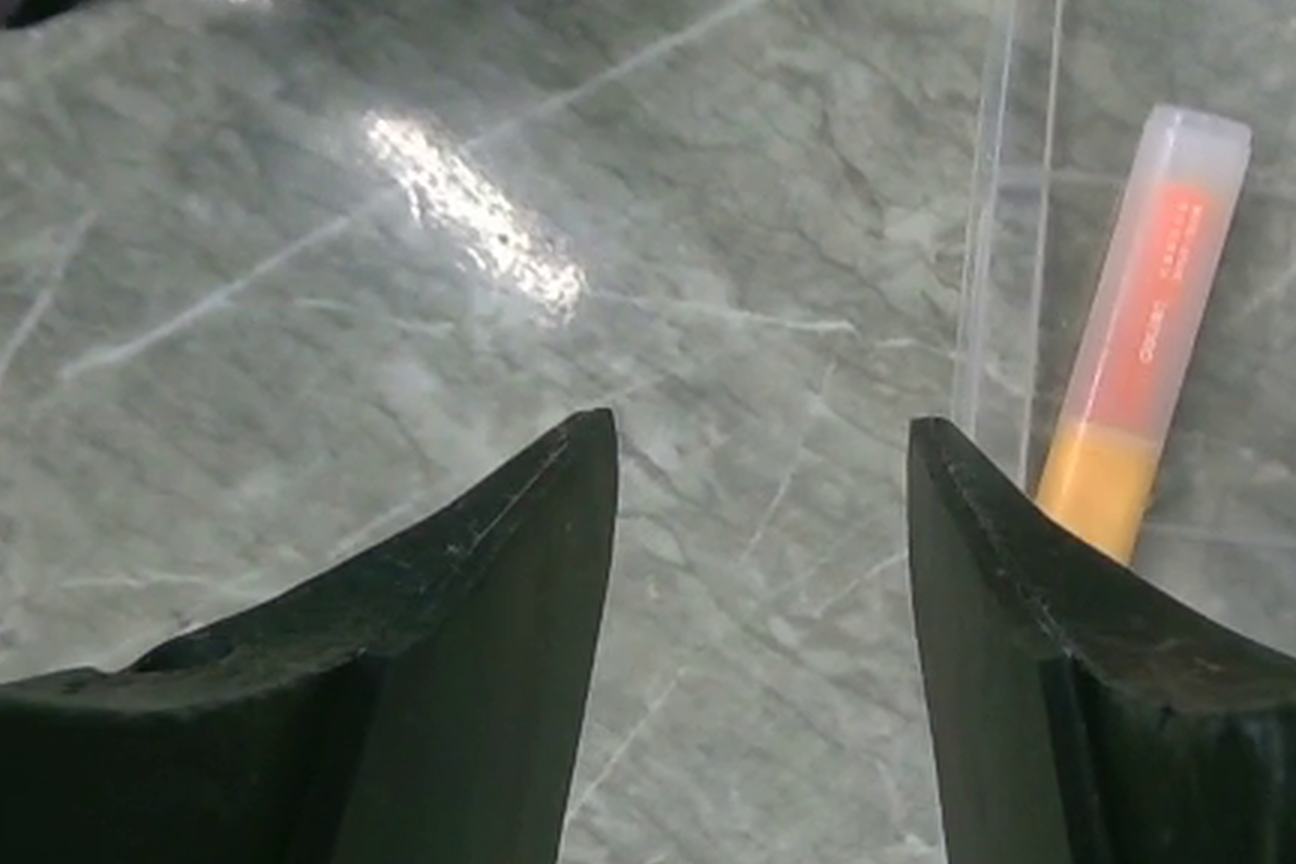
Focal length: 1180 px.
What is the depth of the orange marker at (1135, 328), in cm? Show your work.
Real span ≈ 2.3 cm
Edge pixels: (1090, 315), (1191, 345)
Span in pixels = √((1191 − 1090)² + (345 − 315)²) = 105 px
Distance from the camera = focal length × real span / span in pixels = 1180 × 2.3 / 105 = 25.8 cm
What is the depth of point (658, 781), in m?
0.32
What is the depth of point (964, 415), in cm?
29.3
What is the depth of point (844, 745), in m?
0.31
